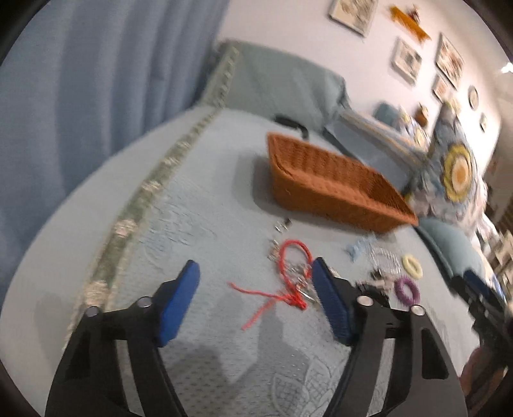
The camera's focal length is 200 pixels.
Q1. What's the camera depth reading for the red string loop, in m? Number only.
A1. 0.172

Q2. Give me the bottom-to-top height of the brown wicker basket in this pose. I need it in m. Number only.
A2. 0.066

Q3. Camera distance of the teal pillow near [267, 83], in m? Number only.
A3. 0.943

